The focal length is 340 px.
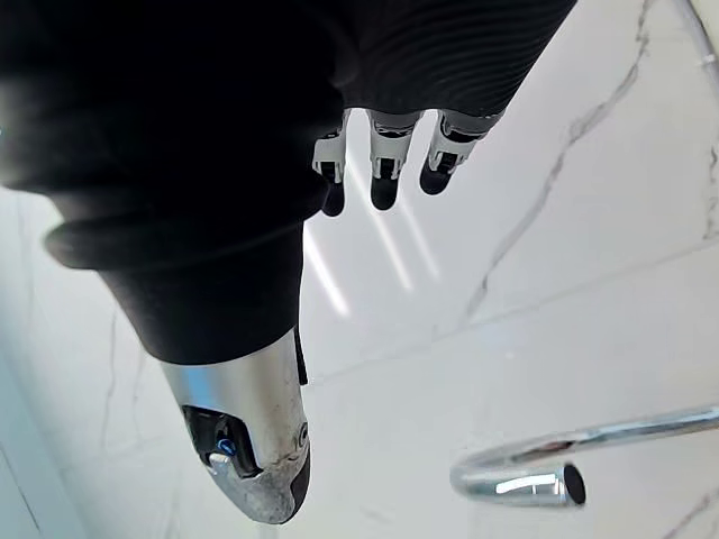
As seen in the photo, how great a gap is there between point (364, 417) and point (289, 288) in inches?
19.60

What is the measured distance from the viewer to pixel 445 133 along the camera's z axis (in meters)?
0.138

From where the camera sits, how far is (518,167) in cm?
42.2

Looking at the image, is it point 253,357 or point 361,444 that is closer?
point 253,357

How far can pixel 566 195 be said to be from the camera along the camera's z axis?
0.407m

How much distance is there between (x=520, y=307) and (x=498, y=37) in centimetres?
42.4

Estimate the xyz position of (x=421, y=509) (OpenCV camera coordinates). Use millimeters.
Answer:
(101, 326, 487)

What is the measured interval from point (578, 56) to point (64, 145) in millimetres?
511

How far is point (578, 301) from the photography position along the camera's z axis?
16.31 inches

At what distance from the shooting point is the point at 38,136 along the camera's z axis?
0.040 metres

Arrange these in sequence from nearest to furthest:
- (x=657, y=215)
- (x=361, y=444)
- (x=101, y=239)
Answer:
(x=101, y=239), (x=657, y=215), (x=361, y=444)

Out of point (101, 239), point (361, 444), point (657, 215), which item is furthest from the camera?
point (361, 444)

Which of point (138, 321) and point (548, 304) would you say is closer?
point (138, 321)

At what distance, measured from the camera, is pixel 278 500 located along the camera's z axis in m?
0.084

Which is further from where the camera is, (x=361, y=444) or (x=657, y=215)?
(x=361, y=444)

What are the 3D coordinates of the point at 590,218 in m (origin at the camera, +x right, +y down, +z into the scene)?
(0.282, -0.075, 0.401)

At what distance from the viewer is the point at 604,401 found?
411mm

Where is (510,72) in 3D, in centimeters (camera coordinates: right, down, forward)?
(3.6, -4.8, 7.8)

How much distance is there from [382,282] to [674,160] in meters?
0.356

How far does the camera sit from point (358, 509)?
20.71 inches

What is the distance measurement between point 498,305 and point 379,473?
30.0 centimetres

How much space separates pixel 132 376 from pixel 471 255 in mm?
595

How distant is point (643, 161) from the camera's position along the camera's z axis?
37.4cm
